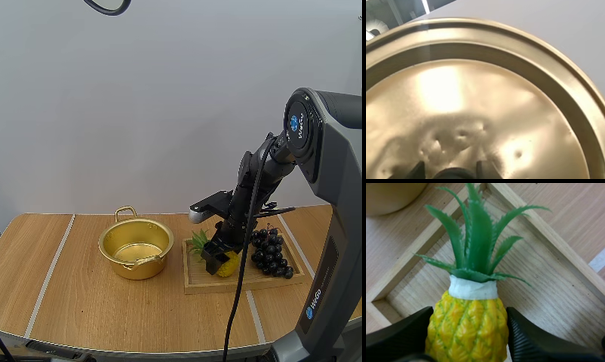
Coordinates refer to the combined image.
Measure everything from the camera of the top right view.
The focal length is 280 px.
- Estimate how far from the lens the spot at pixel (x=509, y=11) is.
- approx. 41.5 centimeters
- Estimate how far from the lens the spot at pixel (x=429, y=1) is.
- approx. 270.5 centimeters
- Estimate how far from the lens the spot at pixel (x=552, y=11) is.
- approx. 42.0 centimeters
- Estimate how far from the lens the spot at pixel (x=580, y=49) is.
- approx. 41.5 centimeters
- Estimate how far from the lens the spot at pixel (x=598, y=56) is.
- approx. 41.2 centimeters
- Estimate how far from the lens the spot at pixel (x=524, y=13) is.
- approx. 41.7 centimeters
